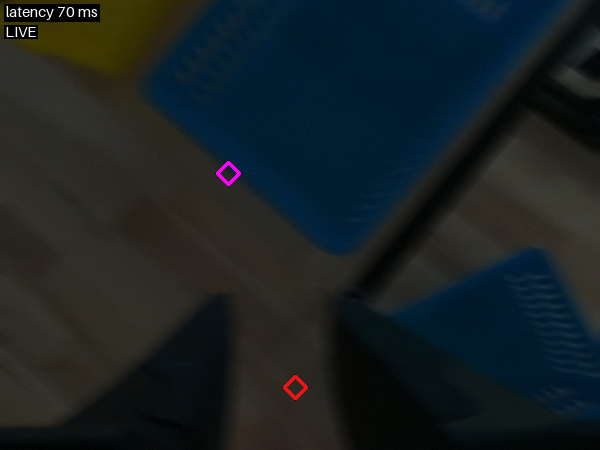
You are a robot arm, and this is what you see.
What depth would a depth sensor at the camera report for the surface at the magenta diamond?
42.7 centimeters

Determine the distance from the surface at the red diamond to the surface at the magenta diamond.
17.4 centimeters

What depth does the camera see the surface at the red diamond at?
41.4 centimeters

